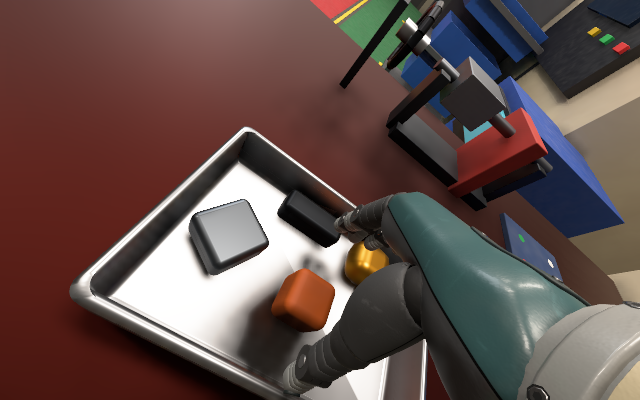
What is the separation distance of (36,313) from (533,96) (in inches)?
97.41

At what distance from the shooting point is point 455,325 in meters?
0.068

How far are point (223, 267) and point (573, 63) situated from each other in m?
2.318

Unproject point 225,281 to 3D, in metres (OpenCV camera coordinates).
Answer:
(-0.079, 0.068, 0.206)

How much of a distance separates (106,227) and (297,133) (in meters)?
0.236

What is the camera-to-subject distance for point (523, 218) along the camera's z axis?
0.666 meters

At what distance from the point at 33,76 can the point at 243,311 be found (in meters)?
0.264

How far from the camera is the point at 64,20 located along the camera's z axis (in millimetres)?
243

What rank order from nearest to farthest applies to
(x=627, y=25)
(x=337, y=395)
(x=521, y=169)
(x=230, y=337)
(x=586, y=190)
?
(x=230, y=337) → (x=337, y=395) → (x=521, y=169) → (x=586, y=190) → (x=627, y=25)

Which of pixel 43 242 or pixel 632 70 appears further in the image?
pixel 632 70

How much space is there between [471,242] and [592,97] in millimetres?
2008

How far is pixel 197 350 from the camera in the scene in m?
0.141

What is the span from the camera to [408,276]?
3.66 inches

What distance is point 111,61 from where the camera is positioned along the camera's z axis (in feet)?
0.818

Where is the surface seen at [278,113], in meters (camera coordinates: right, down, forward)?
(-0.058, -0.121, 0.345)

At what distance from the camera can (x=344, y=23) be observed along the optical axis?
9.939 ft

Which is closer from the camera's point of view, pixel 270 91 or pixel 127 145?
pixel 127 145

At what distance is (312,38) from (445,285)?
558 mm

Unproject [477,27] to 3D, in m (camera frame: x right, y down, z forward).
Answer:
(1.513, -1.658, 2.365)

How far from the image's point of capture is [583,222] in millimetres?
1126

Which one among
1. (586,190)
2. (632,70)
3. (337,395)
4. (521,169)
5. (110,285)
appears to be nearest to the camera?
(110,285)

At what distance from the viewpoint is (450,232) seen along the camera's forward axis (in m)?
0.094

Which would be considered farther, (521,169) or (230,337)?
(521,169)
